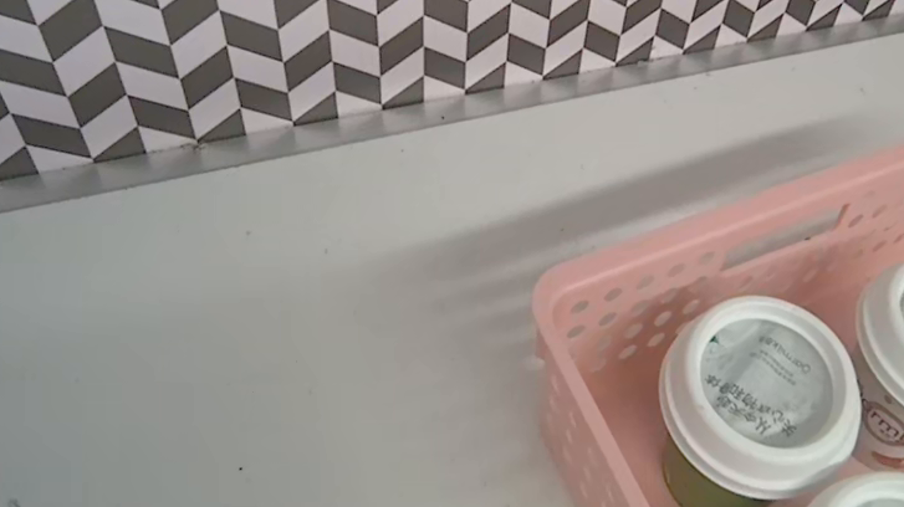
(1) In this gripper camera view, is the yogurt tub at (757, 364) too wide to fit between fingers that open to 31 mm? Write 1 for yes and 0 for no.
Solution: 1
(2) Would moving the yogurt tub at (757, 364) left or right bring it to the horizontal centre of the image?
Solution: left
